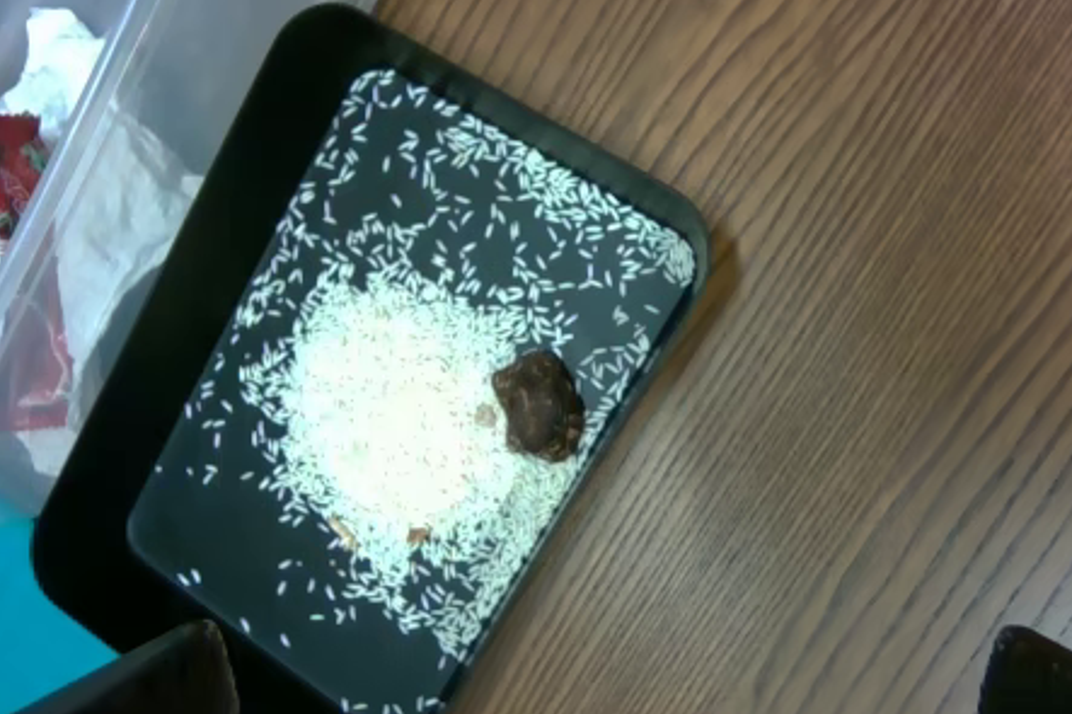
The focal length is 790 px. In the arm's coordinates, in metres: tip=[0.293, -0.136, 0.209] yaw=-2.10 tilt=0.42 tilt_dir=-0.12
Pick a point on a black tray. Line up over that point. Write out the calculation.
Black tray: at (165, 456)
Going straight down, the gripper lands at: (700, 442)
Gap right in the image ≈ -0.241 m
Gap up in the image ≈ -0.015 m
Image right, in the arm's axes = (cos(yaw), sin(yaw)) = (cos(-2.10), sin(-2.10)) = (-0.505, -0.863)
Image up, in the arm's axes = (-sin(yaw), cos(yaw)) = (0.863, -0.505)
Move = gap right · image right + gap up · image up = -0.241 · (-0.505, -0.863) + (-0.015) · (0.863, -0.505) = (0.109, 0.216) m
Goal = tip + move = (0.293, -0.136) + (0.109, 0.216) = (0.402, 0.080) m
Distance to move = √(0.109² + 0.216²) = 0.242 m
Lined up before moving (within 0.02 m)? 0.242 ≥ 0.02, so no
